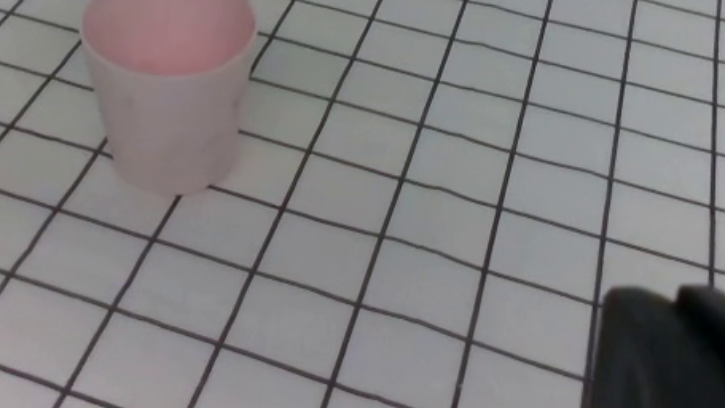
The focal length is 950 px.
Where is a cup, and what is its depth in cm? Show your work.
Position in the image: (166, 34)
Opposite edges: (90, 68), (242, 93)
Size in the image = sqrt((242 - 90)^2 + (93 - 68)^2) = 154 px
Real size ≈ 6.6 cm
Depth = focal length * real size / size in the image = 950 * 6.6 / 154 = 40.7 cm
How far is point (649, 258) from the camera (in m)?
0.440
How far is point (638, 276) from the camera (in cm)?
43.2
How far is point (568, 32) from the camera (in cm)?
55.5
